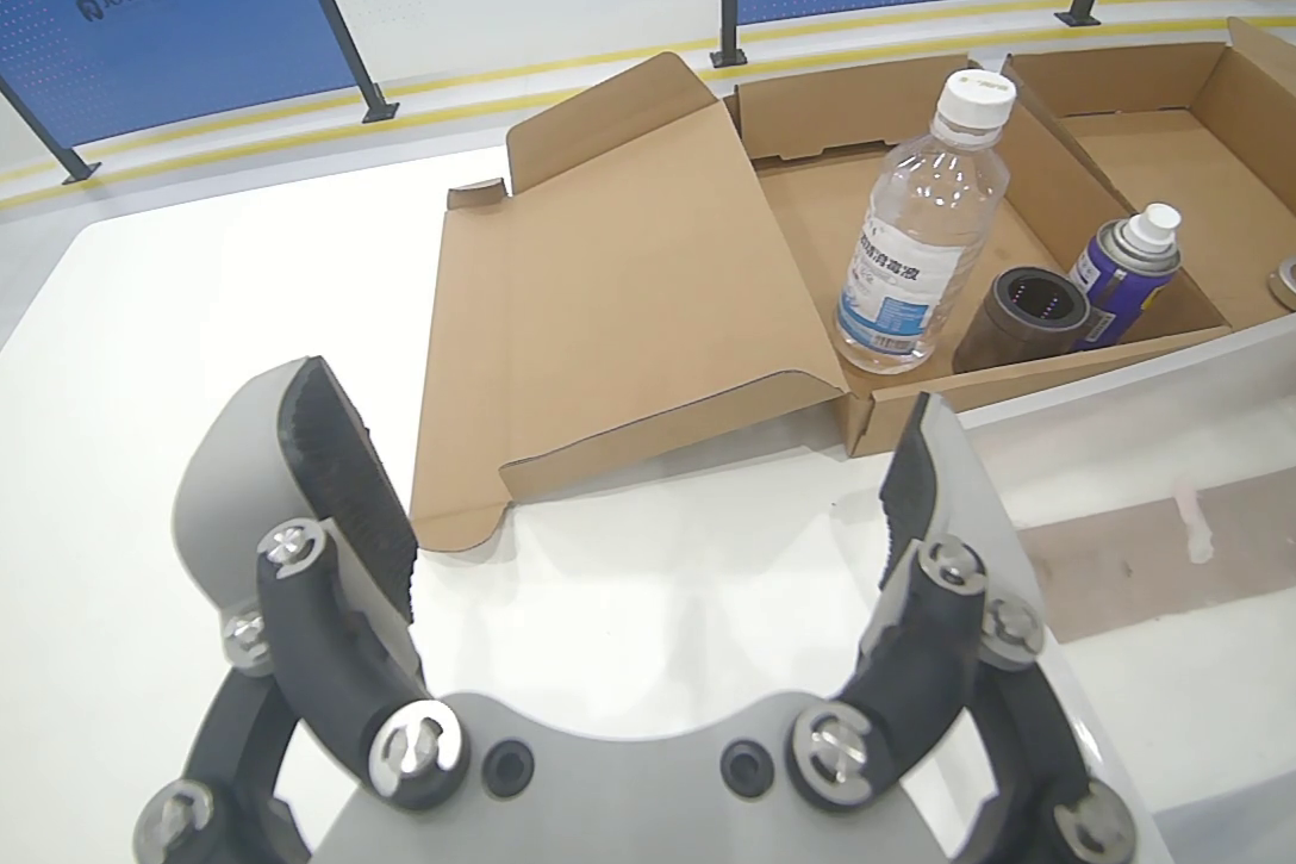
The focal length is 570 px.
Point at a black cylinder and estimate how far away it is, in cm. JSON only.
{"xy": [1035, 314], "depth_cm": 32.7}
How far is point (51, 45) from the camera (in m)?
2.071
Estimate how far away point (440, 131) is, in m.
2.249
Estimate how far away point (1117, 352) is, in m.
0.291
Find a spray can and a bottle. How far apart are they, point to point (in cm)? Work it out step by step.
Spray can: pixel (1126, 263), depth ≈ 28.9 cm
Bottle: pixel (917, 237), depth ≈ 28.9 cm
Gap in the image plane ≈ 11.5 cm
Depth gap = 28.9 - 28.9 = 0.0 cm
Distance = √(gap in the image plane² + depth gap²) = √(11.5² + 0.0²) = 11.5 cm
